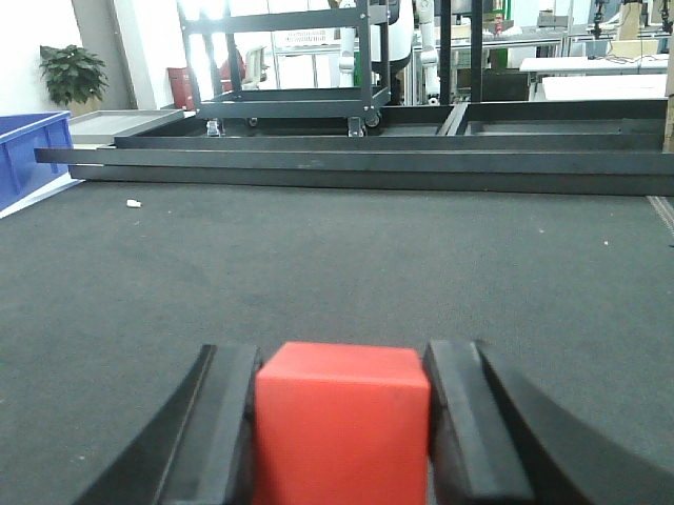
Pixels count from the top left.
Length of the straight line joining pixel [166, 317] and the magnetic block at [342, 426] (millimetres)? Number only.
636
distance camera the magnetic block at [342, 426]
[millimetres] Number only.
95
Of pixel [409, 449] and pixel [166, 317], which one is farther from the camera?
pixel [166, 317]
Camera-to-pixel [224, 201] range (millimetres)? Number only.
1075
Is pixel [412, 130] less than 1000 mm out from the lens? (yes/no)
No.
